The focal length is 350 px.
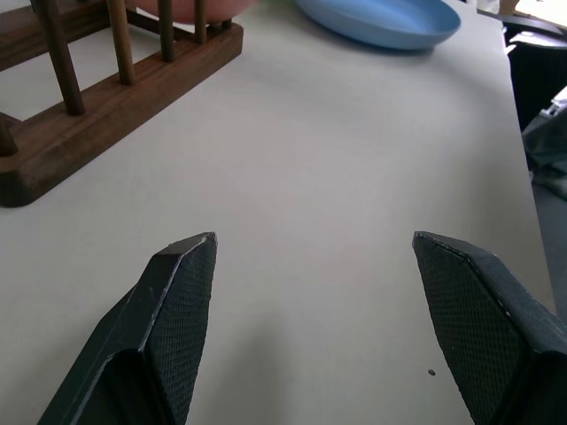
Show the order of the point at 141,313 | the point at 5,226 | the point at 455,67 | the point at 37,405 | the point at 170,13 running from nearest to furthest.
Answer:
1. the point at 141,313
2. the point at 37,405
3. the point at 5,226
4. the point at 170,13
5. the point at 455,67

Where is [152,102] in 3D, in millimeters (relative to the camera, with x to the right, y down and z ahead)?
(-77, -66, 205)

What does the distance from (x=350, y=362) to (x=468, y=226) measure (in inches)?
4.58

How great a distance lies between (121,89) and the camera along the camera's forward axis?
0.625 feet

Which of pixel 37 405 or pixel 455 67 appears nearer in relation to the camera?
pixel 37 405

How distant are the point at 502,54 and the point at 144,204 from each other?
0.453 metres

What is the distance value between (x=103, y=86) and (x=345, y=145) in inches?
5.82

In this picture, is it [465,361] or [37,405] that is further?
[37,405]

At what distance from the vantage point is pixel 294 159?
0.210 metres

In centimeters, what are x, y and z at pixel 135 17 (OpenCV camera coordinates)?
(-11.5, -15.4, 27.0)

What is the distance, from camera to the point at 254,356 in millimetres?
127

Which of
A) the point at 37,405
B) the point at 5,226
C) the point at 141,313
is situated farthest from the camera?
the point at 5,226

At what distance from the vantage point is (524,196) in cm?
22.9

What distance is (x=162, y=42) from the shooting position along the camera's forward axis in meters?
0.209

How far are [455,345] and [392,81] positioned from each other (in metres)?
0.280

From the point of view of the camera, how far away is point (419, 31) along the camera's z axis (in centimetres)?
39.0

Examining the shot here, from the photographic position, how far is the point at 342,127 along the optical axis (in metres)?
0.243

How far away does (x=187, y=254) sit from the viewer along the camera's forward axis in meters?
0.080

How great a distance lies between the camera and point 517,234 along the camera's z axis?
20.2 cm

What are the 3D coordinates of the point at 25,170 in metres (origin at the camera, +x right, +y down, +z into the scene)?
(-0.108, -0.018, 0.144)

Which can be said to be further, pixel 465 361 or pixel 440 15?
pixel 440 15

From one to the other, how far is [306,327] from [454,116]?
234 mm

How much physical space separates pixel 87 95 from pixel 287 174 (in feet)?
0.378
